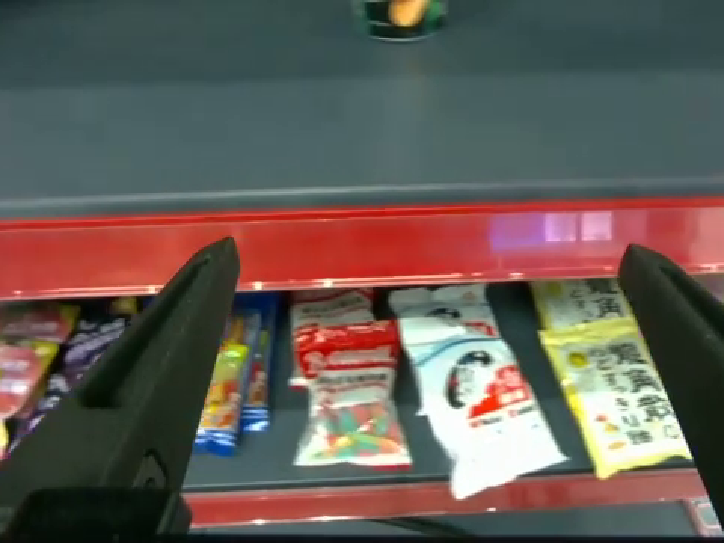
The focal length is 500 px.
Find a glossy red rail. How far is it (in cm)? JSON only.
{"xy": [391, 246], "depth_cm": 23.5}
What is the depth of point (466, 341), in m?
0.550
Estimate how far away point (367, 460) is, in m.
0.518
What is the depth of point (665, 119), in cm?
27.5
